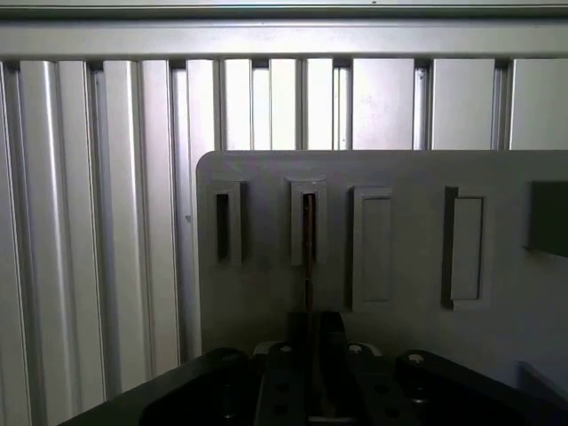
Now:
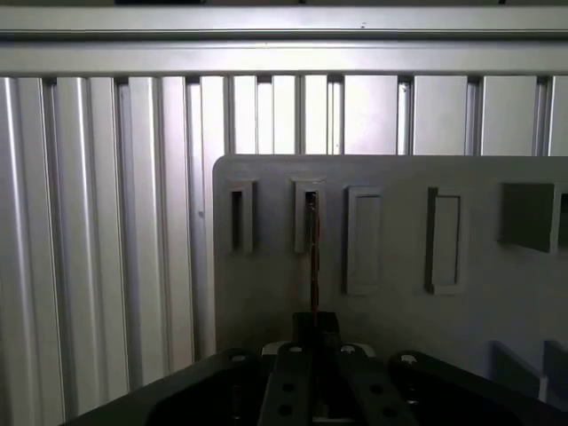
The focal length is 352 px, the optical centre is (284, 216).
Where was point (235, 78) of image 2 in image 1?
[227, 62]
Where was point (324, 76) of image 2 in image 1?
[329, 60]
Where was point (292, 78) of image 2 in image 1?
[292, 62]
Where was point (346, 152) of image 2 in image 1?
[354, 147]
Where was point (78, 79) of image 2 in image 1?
[45, 63]
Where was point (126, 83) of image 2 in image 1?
[101, 68]
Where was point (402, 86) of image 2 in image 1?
[418, 72]
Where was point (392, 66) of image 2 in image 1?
[408, 48]
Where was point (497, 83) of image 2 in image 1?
[529, 68]
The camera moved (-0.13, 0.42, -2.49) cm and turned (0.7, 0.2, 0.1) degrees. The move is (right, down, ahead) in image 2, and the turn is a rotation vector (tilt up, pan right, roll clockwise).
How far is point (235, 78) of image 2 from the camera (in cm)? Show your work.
Same point in image 1: (227, 62)
Lens distortion: small
Corrected for the turn = (227, 62) rotated by (-0.7, -0.2, -0.1) degrees = (226, 67)
Shift in y = 67 - 78 = -11 px
Pixels from centre = 67 - 216 = -149 px
Depth = (focal length × move down - pixels from centre × move ahead) / shift = (352 × 0.42 - (-149) × (-2.49)) / (-11) = (147.84 - 371.01) / (-11) = -223.17 / (-11) = 20.3 cm
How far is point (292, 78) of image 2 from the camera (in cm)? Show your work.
Same point in image 1: (292, 62)
Lens distortion: small
Corrected for the turn = (292, 62) rotated by (-0.7, -0.2, -0.1) degrees = (290, 67)
Shift in y = 67 - 78 = -11 px
Pixels from centre = 67 - 216 = -149 px
Depth = (focal length × move down - pixels from centre × move ahead) / shift = (352 × 0.42 - (-149) × (-2.49)) / (-11) = (147.84 - 371.01) / (-11) = -223.17 / (-11) = 20.3 cm
